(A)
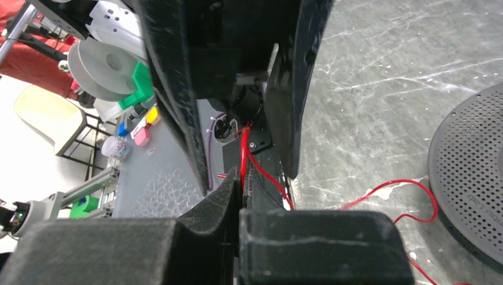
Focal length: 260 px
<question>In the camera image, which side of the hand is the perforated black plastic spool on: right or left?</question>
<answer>right</answer>
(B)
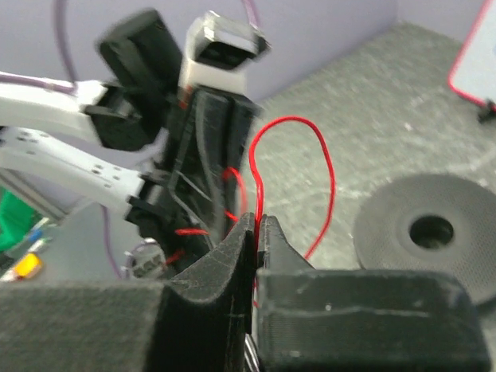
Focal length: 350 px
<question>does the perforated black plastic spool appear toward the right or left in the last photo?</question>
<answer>right</answer>
